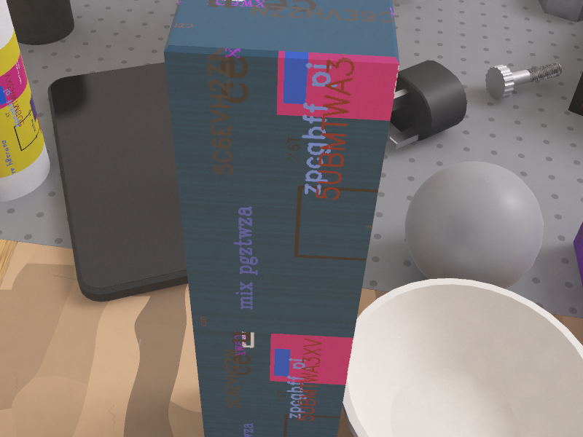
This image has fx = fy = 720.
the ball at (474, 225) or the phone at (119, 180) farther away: The phone
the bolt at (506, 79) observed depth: 405mm
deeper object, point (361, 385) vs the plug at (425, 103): The plug at (425, 103)
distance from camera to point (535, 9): 494mm
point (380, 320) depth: 275mm
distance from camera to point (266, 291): 165mm
